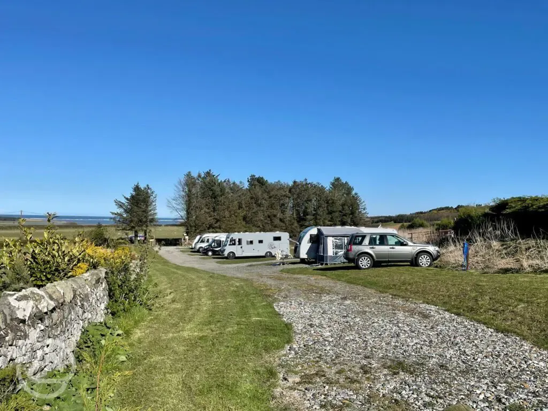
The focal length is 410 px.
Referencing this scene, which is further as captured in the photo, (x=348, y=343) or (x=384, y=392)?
(x=348, y=343)

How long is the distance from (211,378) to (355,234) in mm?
15114

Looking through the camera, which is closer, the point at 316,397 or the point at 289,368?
the point at 316,397

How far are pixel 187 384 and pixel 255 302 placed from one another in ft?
19.2

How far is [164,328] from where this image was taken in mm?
7367

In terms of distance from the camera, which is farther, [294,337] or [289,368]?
[294,337]

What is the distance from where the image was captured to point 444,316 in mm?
8508

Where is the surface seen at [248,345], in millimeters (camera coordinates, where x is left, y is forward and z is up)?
(402, 6297, -2169)

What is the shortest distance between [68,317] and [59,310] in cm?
35

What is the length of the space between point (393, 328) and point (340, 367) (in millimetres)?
2548

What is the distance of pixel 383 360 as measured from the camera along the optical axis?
18.4 ft

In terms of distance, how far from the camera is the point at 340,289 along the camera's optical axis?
41.9ft

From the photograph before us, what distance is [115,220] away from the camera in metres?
57.1

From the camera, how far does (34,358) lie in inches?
162

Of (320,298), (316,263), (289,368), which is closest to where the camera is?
(289,368)

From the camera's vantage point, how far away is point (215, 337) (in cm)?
674

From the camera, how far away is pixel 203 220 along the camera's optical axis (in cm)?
5419

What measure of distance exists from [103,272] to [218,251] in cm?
3103

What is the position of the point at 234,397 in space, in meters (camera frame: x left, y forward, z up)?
(0.43, 4.33, -2.05)

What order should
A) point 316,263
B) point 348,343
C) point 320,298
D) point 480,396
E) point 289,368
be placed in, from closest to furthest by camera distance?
point 480,396, point 289,368, point 348,343, point 320,298, point 316,263

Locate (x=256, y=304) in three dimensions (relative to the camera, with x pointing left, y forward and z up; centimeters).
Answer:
(43, 1009, -246)

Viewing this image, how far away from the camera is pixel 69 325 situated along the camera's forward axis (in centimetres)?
513

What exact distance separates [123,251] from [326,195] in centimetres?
6192
